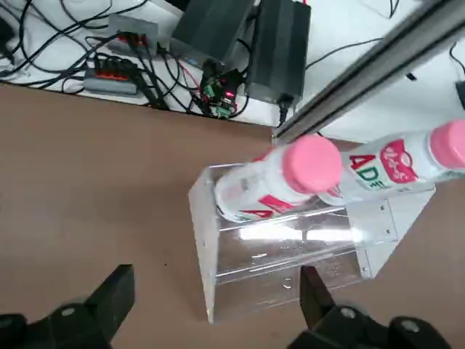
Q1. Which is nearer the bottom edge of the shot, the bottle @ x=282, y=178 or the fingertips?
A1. the fingertips

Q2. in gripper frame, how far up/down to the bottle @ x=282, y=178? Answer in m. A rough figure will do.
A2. 0.04 m up

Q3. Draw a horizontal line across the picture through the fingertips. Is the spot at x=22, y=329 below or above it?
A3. below

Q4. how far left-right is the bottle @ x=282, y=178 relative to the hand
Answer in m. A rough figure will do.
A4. 0.05 m to the right

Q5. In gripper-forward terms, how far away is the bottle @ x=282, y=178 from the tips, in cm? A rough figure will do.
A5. 8 cm

